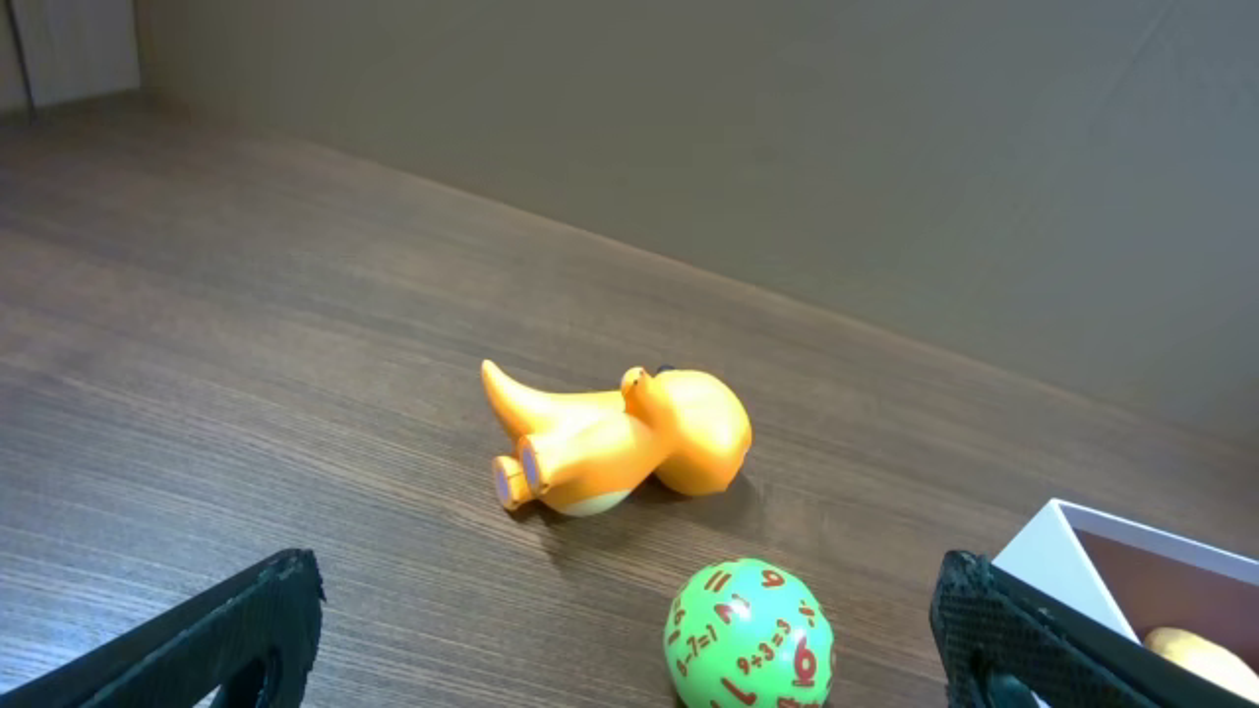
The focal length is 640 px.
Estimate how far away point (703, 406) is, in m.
0.343
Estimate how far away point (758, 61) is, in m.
0.530
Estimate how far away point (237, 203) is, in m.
0.492
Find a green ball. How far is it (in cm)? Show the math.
Location: (750, 640)
Edge pixels: (663, 633), (831, 633)
Span in pixels = 831 - 663 = 168 px
Actual span: about 6.3 cm
Depth = focal length * actual span / span in pixels = 640 * 6.3 / 168 = 24.0 cm
